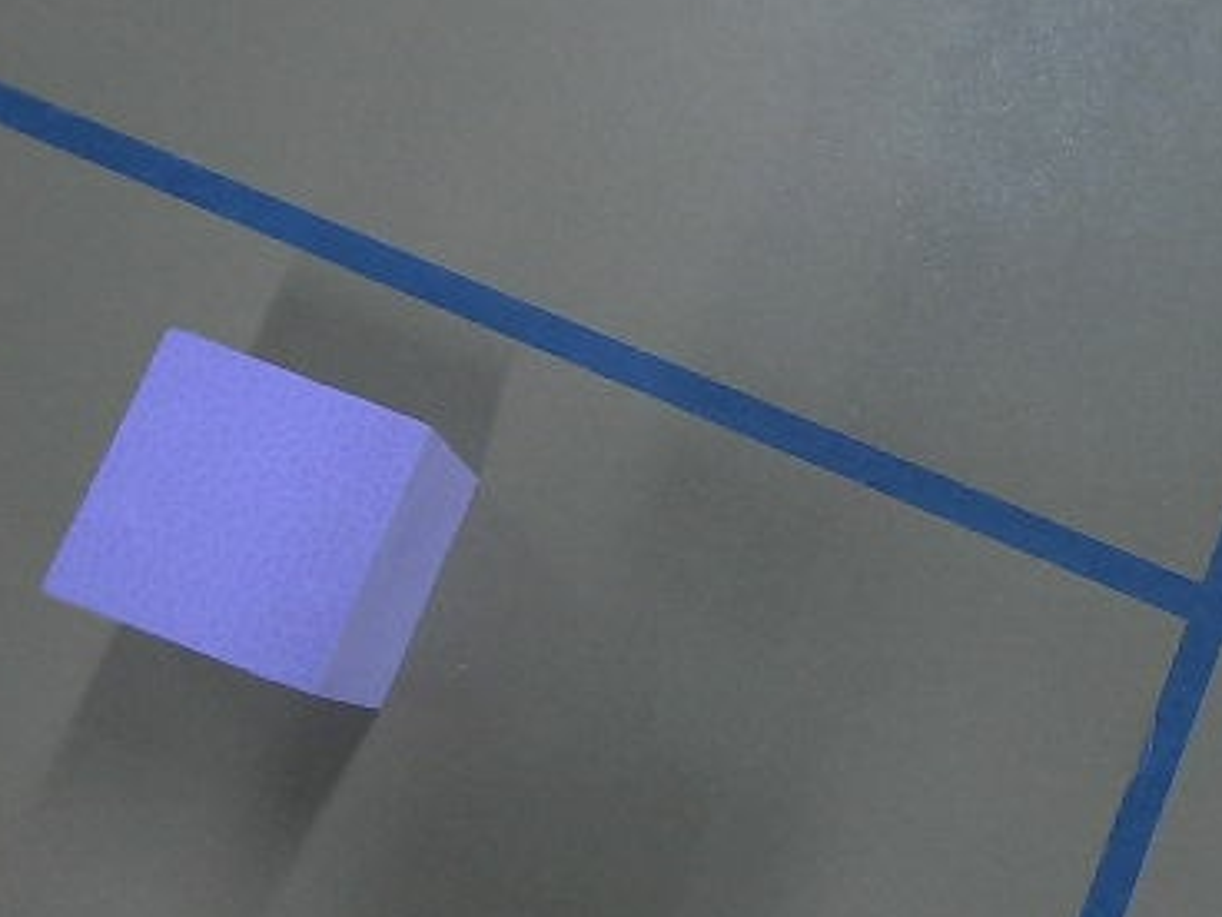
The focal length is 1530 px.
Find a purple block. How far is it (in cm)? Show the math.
Pixel: (267, 519)
Edges: (106, 459), (432, 584)
Apparent size = √((432 - 106)² + (584 - 459)²) = 349 px
True size ≈ 7.7 cm
Depth = focal length · true size / apparent size = 1530 · 7.7 / 349 = 33.8 cm
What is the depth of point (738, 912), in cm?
36.5
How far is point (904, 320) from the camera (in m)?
0.40
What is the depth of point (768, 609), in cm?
38.0
